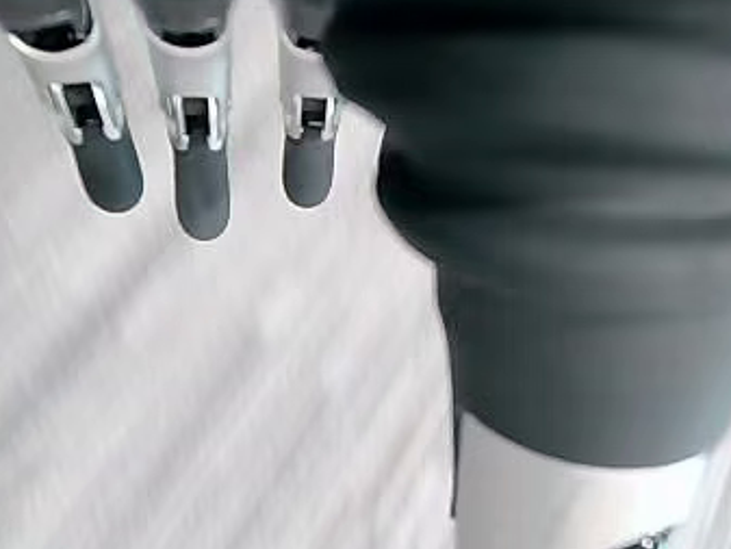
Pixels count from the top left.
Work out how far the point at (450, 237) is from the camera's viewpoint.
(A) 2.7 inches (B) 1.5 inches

A

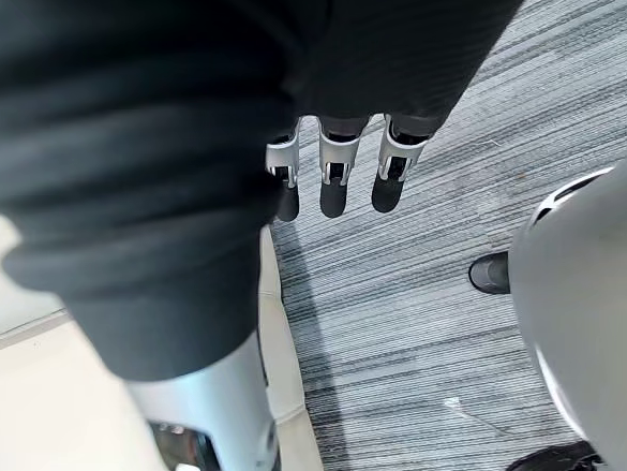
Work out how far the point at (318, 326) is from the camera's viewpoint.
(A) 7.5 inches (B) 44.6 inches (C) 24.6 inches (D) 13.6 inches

C

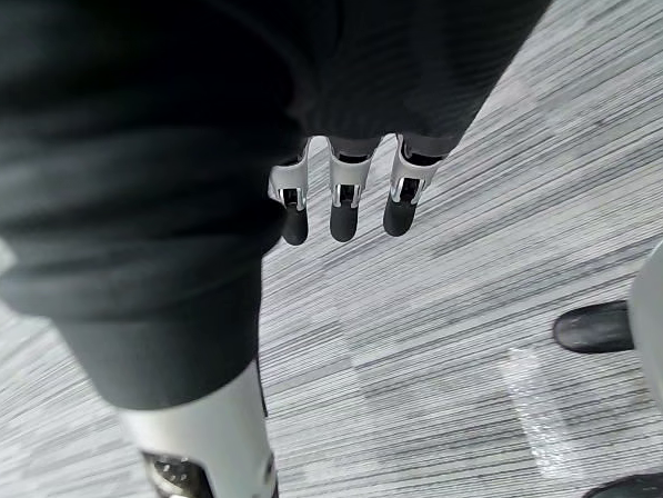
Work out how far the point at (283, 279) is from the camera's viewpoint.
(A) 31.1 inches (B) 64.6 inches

A

